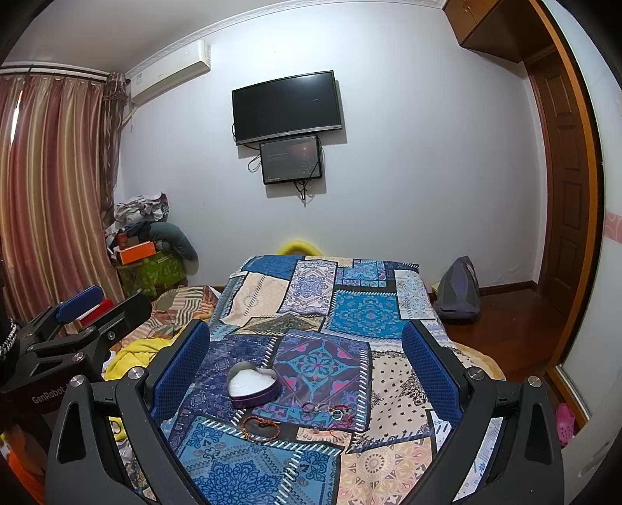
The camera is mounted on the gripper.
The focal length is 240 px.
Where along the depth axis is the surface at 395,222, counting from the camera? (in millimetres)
1537 millimetres
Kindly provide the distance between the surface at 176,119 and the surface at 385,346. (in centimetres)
213.5 centimetres
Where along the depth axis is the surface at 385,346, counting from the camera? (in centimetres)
51.7 centimetres
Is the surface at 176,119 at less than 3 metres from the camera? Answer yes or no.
yes
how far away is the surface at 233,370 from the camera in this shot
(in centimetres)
42.1 centimetres
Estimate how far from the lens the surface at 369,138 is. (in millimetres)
1400 millimetres
